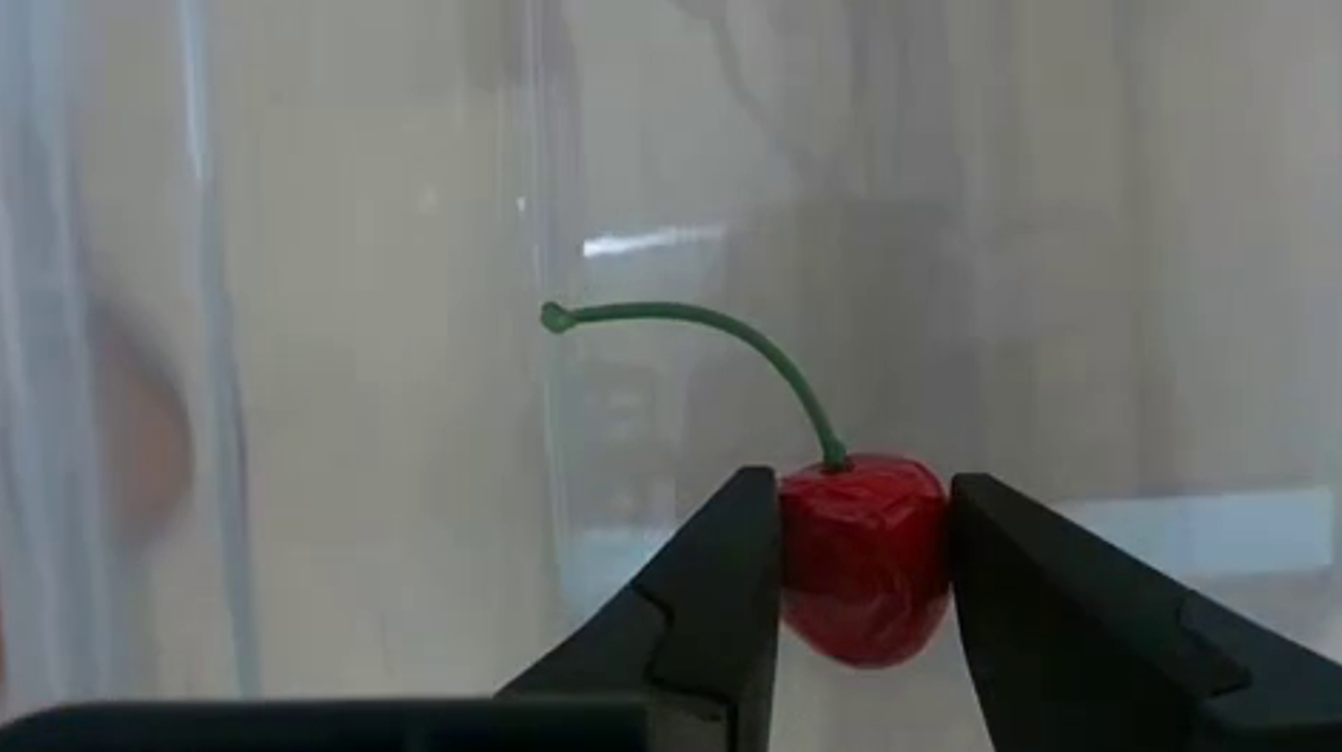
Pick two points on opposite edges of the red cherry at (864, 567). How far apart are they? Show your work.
True span ≈ 2.3 cm
Endpoints: (864, 457), (864, 665)
Span in pixels = 665 - 457 = 208 px
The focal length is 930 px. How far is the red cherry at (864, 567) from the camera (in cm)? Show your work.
Distance = focal length × true span / span in pixels = 930 × 2.3 / 208 = 10.3 cm
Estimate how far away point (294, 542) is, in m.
0.14
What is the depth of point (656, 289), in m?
0.14
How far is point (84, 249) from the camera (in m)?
0.14
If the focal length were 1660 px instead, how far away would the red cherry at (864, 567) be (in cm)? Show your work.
Distance = focal length × true span / span in pixels = 1660 × 2.3 / 208 = 18.4 cm
